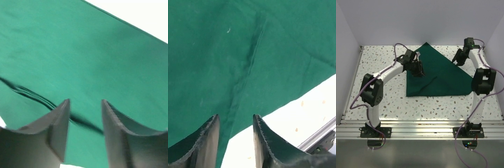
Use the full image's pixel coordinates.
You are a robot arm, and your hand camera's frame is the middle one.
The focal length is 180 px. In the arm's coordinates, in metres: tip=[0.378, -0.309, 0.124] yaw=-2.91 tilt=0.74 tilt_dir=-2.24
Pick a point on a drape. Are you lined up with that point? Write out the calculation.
Drape: pixel (210, 42)
Going straight down, the gripper lands at: (189, 78)
Error right in the image ~ 0.031 m
Error up in the image ~ 0.041 m
Image right, in the arm's axes = (cos(yaw), sin(yaw)) = (cos(-2.91), sin(-2.91)) = (-0.973, -0.230)
Image up, in the arm's axes = (-sin(yaw), cos(yaw)) = (0.230, -0.973)
Move = error right * image right + error up * image up = 0.031 * (-0.973, -0.230) + 0.041 * (0.230, -0.973) = (-0.021, -0.047) m
New position = tip + move = (0.378, -0.309) + (-0.021, -0.047) = (0.357, -0.356) m
Distance to move = sqrt((-0.021)**2 + (-0.047)**2) = 0.051 m
Lined up (within 0.02 m)? 0.051 >= 0.02, so no
